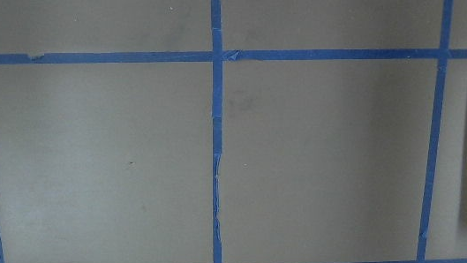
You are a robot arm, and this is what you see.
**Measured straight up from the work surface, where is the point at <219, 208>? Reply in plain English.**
Its height is 0.0 inches.

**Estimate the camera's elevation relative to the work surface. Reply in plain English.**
The camera is at 17.1 inches.

